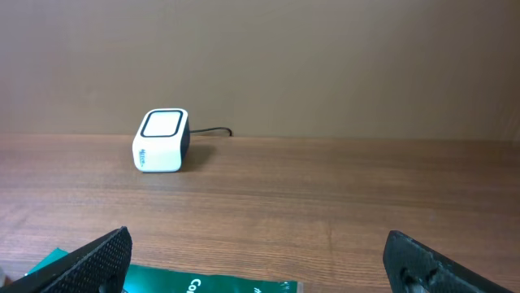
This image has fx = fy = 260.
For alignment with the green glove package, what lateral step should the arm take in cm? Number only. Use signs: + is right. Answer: -11.8
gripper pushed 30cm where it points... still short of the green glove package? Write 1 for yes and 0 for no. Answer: 0
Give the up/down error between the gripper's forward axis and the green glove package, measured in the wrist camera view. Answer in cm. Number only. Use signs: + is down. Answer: 17.6
